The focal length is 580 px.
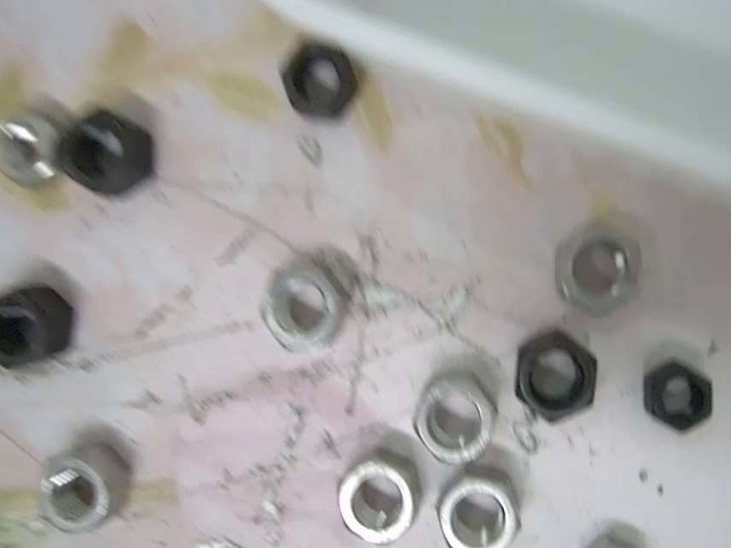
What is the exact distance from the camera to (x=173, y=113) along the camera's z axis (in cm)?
20.9

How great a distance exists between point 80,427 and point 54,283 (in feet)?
0.156

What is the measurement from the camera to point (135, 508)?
208mm

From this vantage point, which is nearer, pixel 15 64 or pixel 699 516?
pixel 699 516

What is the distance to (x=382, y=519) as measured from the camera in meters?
0.187

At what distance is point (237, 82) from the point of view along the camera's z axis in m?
0.204

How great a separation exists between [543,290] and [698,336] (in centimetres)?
5.1

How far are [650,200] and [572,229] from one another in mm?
26

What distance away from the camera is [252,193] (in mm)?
202

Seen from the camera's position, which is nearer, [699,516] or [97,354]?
[699,516]

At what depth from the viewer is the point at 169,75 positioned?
20.9 centimetres

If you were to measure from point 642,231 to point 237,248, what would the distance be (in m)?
0.133

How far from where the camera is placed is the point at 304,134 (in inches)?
7.82

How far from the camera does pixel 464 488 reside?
177 mm

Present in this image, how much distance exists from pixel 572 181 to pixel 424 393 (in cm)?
8.0

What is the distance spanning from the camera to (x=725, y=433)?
167mm

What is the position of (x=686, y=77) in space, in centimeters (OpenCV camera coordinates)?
(10.1, -5.8, 17.2)

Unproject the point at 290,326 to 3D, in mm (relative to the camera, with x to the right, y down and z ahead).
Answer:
(-23, 16, 194)

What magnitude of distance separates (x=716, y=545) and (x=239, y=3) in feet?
0.745

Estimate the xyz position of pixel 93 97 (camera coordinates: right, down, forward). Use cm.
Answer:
(-9.1, -5.6, 21.5)
